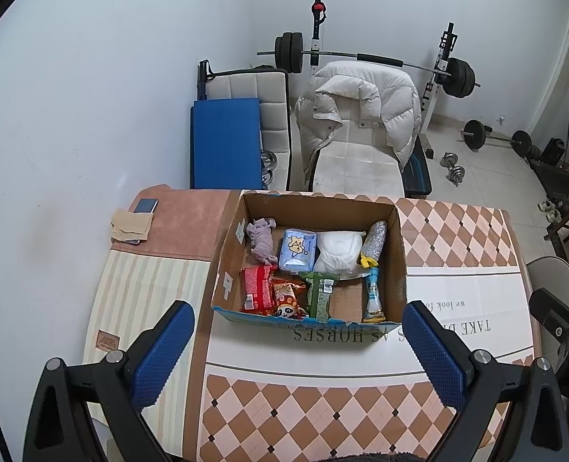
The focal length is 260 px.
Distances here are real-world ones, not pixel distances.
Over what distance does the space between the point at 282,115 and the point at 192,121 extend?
0.402 m

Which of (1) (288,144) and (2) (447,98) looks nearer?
(1) (288,144)

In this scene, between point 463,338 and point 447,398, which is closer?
point 447,398

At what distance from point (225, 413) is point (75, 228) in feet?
1.763

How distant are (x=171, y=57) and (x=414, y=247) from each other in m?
1.013

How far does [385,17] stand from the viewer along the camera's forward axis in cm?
131.9

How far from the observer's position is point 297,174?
1435 mm

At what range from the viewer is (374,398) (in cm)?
39.6

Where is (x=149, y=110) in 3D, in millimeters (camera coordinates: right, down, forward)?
(-449, -395, 689)

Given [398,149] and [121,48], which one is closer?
[121,48]

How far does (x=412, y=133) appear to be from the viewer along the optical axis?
108.8 centimetres

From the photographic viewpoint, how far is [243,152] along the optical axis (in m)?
1.016

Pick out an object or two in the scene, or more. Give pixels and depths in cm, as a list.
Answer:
- open cardboard box (399,245): 46.0 cm
- glittery pouch (374,243): 49.7 cm
- green pack (318,293): 46.6 cm
- blue tissue pack (297,250): 54.2 cm
- white jacket (370,107): 103.8 cm
- blue tube (373,293): 47.8 cm

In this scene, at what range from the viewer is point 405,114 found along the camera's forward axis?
39.25 inches

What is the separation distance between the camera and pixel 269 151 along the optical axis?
1.204m

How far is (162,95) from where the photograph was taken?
2.404 feet

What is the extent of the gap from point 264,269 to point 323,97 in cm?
87.0

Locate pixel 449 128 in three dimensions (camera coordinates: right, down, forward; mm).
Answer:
(1650, -1033, 2016)
